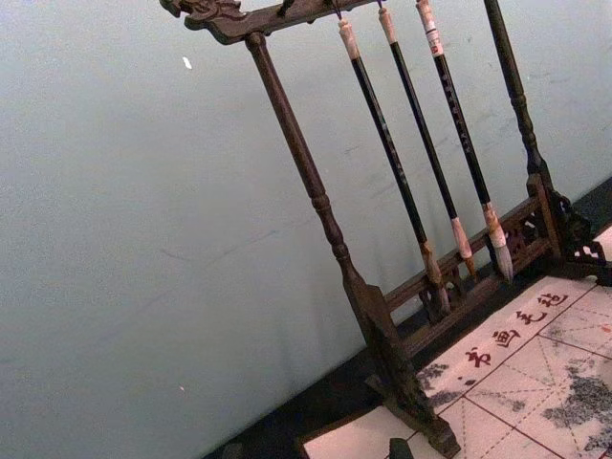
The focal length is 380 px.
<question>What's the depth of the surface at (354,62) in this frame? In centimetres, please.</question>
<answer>25.2 centimetres</answer>
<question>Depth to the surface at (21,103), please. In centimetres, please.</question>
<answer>28.6 centimetres</answer>
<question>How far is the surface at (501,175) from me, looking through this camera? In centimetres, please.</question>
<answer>47.6 centimetres</answer>
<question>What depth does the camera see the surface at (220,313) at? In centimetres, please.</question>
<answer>35.9 centimetres</answer>
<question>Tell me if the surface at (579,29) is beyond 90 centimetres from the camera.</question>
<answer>No</answer>
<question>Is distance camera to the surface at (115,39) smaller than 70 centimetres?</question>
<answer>Yes</answer>
